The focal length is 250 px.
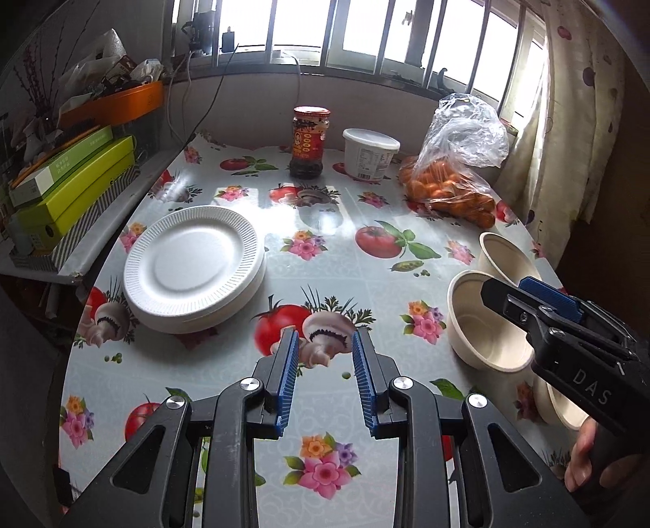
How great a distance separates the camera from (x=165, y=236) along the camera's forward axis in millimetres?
276

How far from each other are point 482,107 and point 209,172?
0.546 metres

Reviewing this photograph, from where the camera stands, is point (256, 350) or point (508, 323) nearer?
point (256, 350)

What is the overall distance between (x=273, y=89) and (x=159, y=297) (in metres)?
0.561

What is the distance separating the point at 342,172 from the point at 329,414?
465 mm

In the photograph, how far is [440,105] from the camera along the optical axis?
0.376 m

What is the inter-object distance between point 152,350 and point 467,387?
32.2 centimetres

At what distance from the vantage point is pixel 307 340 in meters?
0.233

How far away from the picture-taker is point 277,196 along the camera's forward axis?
40.1cm

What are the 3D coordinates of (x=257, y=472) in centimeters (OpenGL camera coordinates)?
(-5.1, -15.4, -14.3)

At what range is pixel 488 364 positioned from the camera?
0.179 m

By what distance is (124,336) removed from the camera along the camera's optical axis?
0.197 meters

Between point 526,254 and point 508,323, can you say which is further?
point 526,254

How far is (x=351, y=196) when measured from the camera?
1.411 feet

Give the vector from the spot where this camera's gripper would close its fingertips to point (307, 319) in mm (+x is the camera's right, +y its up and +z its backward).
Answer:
(-16, -12, -118)

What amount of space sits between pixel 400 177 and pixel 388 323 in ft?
1.198

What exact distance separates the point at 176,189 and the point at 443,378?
490 millimetres

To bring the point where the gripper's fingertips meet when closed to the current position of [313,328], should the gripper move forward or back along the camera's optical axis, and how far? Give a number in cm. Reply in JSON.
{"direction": "forward", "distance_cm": 11.1}

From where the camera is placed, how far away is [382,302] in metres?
0.275

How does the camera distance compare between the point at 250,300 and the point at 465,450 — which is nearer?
the point at 465,450

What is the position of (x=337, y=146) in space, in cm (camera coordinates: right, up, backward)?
(3.9, 34.3, -61.7)

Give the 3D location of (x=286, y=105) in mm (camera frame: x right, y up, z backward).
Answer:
(-94, 428, -529)

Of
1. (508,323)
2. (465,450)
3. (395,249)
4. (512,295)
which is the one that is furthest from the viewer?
(395,249)

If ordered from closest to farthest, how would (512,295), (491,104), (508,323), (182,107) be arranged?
(512,295)
(508,323)
(182,107)
(491,104)

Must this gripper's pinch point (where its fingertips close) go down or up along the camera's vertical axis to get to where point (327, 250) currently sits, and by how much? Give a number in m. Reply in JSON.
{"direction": "up", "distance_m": 0.064}

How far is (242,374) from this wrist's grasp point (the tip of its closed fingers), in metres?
0.114

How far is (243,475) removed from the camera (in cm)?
4.1
